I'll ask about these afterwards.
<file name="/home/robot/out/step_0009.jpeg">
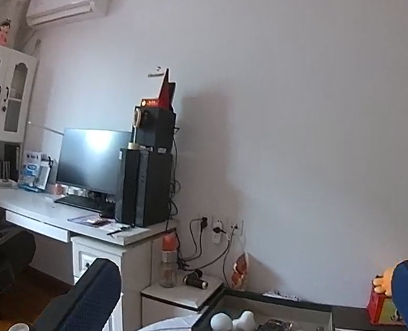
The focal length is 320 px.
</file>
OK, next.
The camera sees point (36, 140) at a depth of 2.24 m.
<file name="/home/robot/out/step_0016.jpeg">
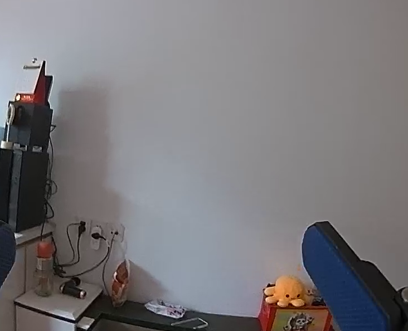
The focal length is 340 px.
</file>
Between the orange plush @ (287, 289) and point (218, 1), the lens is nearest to the orange plush @ (287, 289).
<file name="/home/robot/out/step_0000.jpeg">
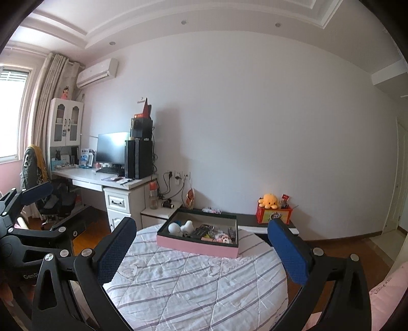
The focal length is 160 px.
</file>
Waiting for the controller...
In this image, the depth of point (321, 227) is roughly 1.41 m.
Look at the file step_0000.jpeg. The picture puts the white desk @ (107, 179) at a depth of 1.26 m.
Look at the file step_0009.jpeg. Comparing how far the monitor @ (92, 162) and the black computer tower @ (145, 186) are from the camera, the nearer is the black computer tower.
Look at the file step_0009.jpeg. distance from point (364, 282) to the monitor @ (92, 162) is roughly 1.63 m
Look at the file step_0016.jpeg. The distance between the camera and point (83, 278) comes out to 1.60 m.
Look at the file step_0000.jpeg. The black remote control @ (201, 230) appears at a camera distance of 0.57 m.
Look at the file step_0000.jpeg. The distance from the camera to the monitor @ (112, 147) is 1.56 m.
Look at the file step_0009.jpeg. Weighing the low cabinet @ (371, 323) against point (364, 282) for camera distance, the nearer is the low cabinet @ (371, 323).
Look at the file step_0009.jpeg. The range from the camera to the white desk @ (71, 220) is 1.46 m.
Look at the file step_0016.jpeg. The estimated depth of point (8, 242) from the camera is 0.10 m.
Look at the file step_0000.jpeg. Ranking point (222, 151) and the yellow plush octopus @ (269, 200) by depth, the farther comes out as point (222, 151).
